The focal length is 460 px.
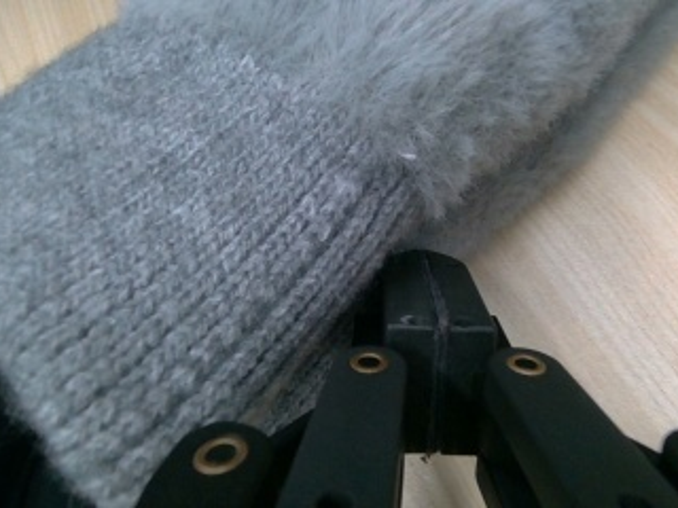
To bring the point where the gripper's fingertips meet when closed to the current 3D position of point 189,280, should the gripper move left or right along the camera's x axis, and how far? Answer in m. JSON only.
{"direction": "left", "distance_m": 0.048}

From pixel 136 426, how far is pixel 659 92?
0.162 metres

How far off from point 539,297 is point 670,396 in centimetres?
3.8

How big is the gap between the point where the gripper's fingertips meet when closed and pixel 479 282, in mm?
25

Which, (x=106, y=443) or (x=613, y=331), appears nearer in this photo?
(x=106, y=443)

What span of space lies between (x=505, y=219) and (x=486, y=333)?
0.059 meters

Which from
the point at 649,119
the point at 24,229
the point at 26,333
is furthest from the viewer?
the point at 649,119

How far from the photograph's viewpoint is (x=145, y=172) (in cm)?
10.9

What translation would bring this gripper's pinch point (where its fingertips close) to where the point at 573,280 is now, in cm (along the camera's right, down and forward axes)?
(4.5, 0.1, 0.7)

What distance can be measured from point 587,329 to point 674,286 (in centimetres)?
2.5

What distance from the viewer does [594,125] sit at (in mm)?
127

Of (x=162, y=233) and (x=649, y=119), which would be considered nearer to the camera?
(x=162, y=233)

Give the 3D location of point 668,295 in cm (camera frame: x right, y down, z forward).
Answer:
(8.5, 1.1, 11.1)

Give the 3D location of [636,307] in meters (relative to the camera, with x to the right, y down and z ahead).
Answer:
(0.077, 0.014, 0.112)

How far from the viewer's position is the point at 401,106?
0.352 ft

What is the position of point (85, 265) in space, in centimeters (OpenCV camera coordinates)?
(-5.2, 0.2, 10.0)

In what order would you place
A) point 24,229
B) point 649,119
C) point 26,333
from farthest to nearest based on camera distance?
point 649,119, point 24,229, point 26,333

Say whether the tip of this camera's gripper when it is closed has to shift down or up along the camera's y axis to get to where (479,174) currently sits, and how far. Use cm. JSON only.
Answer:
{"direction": "up", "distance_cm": 2.4}

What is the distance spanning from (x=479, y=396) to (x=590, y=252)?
0.068 m

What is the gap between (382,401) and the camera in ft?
0.202

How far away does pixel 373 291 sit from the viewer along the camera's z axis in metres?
0.093

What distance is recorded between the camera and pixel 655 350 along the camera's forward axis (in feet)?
0.355

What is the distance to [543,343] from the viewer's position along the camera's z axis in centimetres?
11.5

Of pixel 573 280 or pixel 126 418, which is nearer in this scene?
pixel 126 418

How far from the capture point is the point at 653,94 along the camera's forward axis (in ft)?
0.425

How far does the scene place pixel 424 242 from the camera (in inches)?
4.03

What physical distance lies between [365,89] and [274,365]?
0.221 ft
